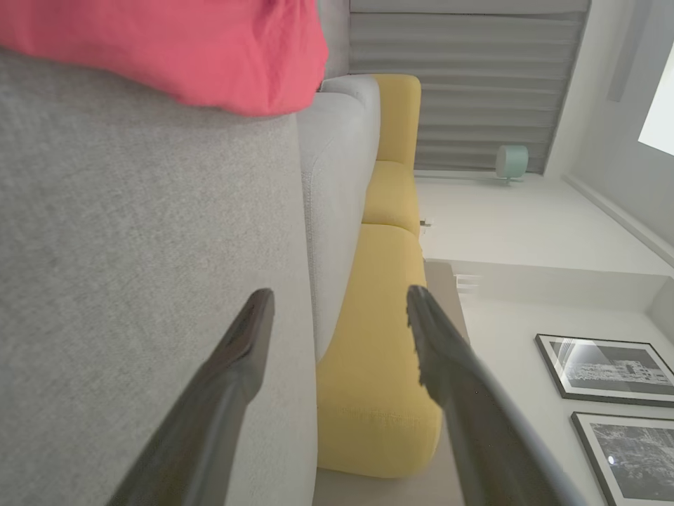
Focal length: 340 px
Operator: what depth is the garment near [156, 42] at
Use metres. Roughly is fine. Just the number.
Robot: 0.1
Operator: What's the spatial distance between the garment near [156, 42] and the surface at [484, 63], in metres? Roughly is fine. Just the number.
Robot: 3.9
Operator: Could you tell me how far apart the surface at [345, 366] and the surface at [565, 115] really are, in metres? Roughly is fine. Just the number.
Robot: 3.6
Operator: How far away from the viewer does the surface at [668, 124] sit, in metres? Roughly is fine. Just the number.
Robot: 2.3
